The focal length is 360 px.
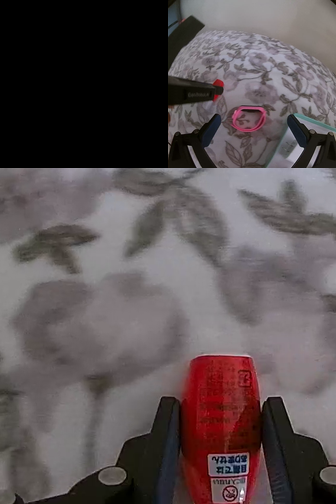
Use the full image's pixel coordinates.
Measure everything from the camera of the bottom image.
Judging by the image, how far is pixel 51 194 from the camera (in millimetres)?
144

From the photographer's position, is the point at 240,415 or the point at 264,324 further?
the point at 264,324

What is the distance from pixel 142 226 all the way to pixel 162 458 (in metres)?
0.093

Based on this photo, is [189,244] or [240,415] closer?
[240,415]

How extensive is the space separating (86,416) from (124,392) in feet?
0.056

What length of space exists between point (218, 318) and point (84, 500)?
8.5 cm

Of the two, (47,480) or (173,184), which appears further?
(173,184)

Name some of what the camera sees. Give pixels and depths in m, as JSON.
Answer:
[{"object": "small bottle", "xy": [219, 430], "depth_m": 0.107}, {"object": "bed cover", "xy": [42, 175], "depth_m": 0.141}]

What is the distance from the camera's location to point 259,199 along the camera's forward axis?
0.146 meters

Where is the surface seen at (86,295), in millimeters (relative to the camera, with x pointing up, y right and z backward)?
(16, -32, -138)

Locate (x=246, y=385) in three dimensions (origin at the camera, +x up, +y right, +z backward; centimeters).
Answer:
(-1.6, 2.4, -11.1)

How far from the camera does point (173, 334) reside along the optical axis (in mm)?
135

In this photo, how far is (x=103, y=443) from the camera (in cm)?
12.7

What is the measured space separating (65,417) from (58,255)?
0.064m

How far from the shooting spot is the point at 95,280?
0.139 meters

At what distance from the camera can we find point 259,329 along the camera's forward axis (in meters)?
0.136

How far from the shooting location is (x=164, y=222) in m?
0.144

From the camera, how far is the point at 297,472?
0.081 m
